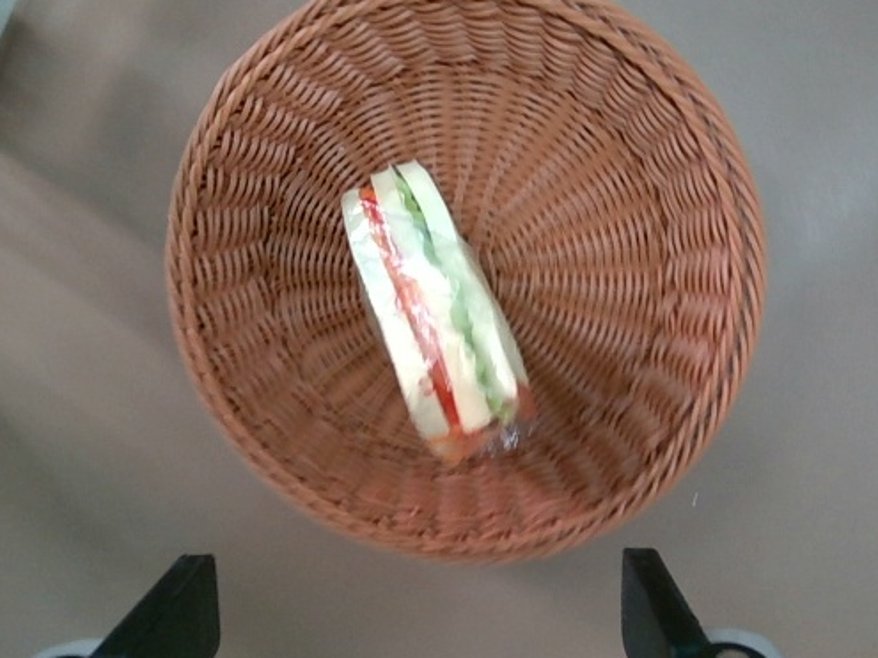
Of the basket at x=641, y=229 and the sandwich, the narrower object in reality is the sandwich.
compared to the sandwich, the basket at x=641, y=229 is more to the right in this shot.
